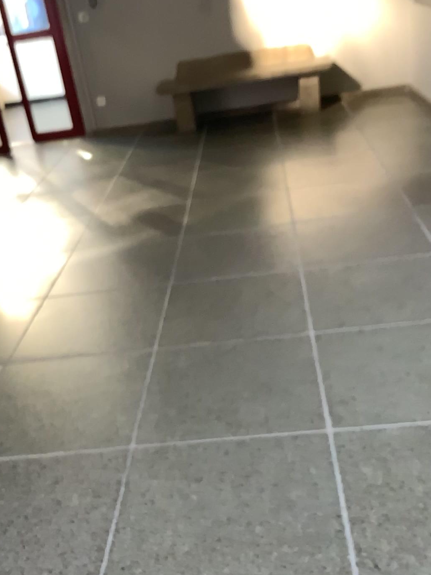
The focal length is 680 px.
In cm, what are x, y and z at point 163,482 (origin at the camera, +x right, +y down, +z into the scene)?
(-17, 63, 217)

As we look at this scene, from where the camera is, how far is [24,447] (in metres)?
2.44

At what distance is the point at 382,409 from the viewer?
2.34 metres

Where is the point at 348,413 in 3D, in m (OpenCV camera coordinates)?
(0.46, 0.44, 2.35)

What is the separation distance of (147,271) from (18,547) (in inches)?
78.2

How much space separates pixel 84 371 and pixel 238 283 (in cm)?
96

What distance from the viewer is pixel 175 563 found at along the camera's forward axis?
1850 mm

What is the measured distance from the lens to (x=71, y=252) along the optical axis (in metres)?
4.19

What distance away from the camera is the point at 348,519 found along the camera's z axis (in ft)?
6.26

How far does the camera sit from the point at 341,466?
2.11 m

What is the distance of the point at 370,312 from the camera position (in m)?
2.98

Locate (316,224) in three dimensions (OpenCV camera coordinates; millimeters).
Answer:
(595, -369, 4010)

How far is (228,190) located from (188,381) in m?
2.40

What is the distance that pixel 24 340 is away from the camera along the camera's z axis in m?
3.20

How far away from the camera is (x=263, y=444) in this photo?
2267 millimetres
